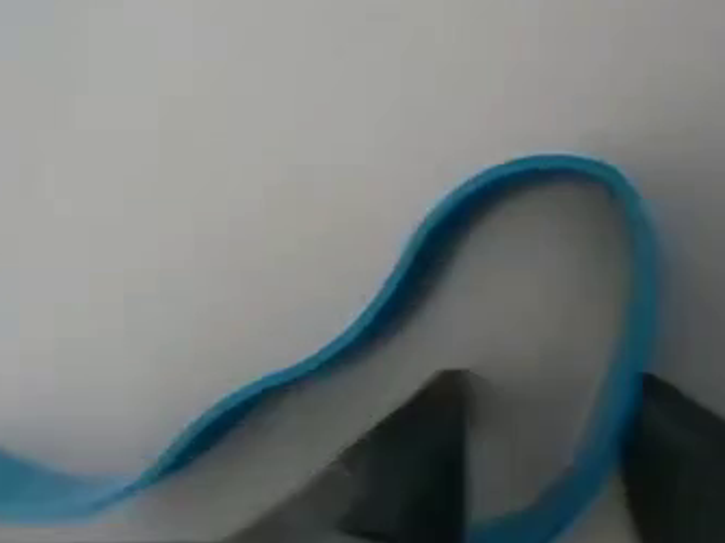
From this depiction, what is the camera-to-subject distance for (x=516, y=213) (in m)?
0.10

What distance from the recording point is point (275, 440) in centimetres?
11.7

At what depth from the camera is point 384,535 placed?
60 mm

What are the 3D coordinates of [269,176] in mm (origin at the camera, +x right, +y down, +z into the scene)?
(-14, -15, 114)

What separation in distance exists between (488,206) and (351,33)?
1.32 inches

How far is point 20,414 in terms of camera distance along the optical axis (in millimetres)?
129

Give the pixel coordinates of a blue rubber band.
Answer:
(639, 299)

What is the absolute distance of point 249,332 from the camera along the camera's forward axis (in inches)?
4.59

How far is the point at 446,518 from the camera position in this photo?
83mm

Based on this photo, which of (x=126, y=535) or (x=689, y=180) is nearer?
(x=689, y=180)

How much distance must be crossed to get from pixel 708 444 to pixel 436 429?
0.03 meters

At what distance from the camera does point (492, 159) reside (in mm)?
104

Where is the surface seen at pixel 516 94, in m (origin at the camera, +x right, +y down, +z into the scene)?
(0.023, -0.026, 0.102)

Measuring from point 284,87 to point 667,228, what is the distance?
6.2 centimetres

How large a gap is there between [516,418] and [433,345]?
0.02 m

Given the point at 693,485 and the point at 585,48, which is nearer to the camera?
the point at 693,485

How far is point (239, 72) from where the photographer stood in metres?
0.11

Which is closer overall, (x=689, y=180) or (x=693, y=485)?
(x=693, y=485)
